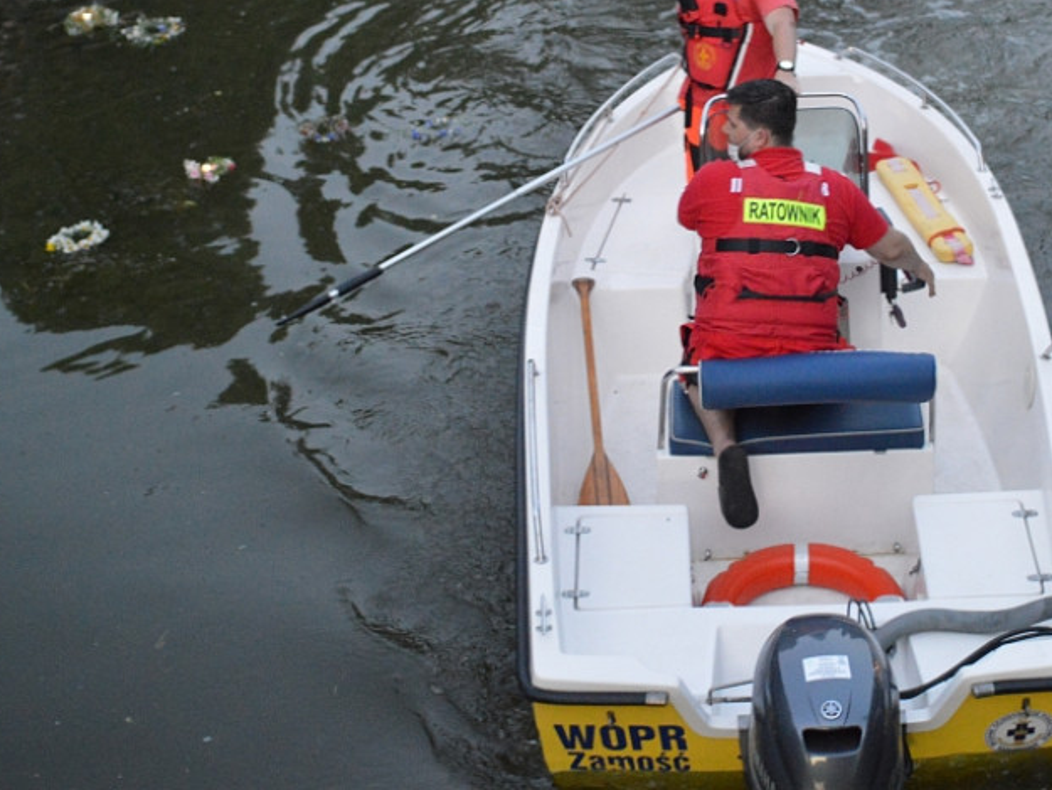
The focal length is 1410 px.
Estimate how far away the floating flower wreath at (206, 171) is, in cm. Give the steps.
Opposite edges: (182, 167), (235, 167)
Real size ≈ 29.5 cm
Size in the image = 235 − 182 = 53 px
Depth = focal length × real size ÷ size in the image = 1410 × 29.5 ÷ 53 = 784.8 cm
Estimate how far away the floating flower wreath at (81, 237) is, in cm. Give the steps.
Opposite edges: (45, 249), (108, 229)
Real size ≈ 34.7 cm
Size in the image = √((108 − 45)² + (249 − 229)²) = 66 px
Depth = focal length × real size ÷ size in the image = 1410 × 34.7 ÷ 66 = 741.3 cm
